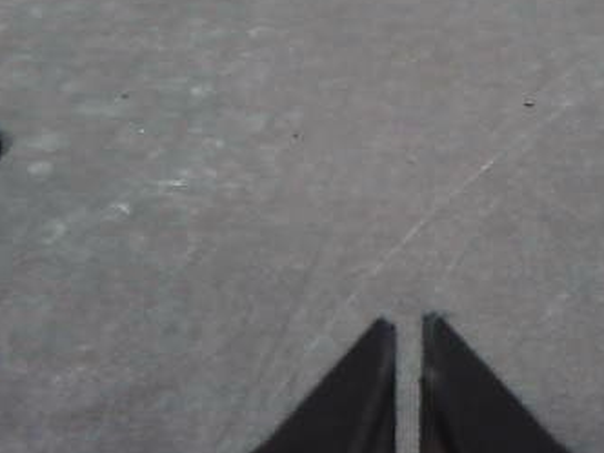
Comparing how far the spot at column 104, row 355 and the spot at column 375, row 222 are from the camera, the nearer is the spot at column 104, row 355.
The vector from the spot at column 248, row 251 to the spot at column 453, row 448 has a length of 0.27 m.
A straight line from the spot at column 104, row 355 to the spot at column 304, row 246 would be 0.09 m long.
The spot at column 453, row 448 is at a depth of 0.09 m.
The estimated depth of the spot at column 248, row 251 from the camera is 0.35 m.
